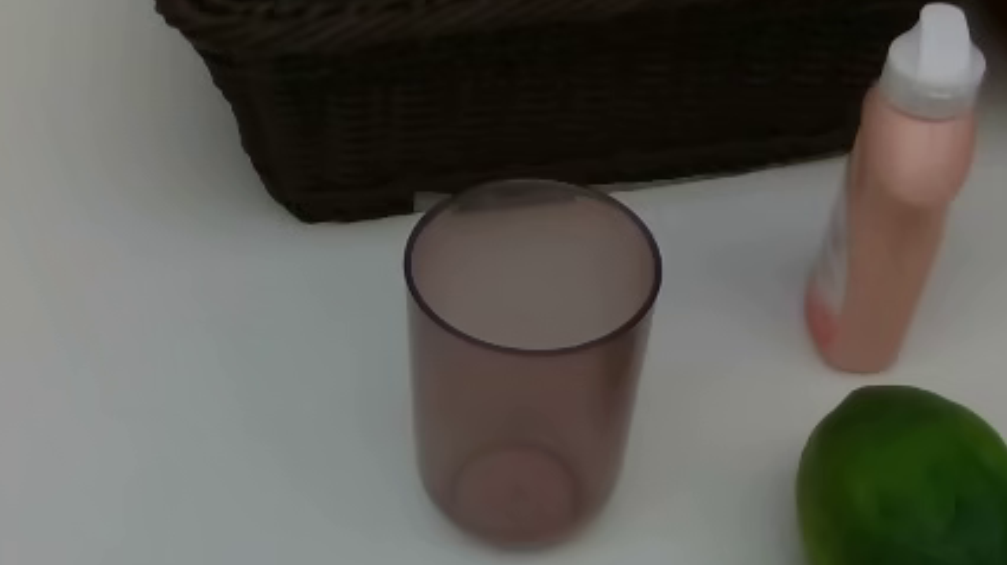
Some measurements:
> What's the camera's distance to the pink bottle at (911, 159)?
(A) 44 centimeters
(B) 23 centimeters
(A)
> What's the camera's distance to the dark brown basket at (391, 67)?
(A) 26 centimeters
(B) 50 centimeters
(B)
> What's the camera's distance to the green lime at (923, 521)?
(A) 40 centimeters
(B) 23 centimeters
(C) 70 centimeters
(A)
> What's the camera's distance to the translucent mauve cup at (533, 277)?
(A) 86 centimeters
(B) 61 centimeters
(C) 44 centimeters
(C)
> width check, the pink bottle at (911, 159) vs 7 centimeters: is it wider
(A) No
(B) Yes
(A)
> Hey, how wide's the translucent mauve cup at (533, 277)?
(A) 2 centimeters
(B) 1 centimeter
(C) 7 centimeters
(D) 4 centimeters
(C)
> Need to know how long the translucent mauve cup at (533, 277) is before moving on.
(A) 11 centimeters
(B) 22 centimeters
(A)
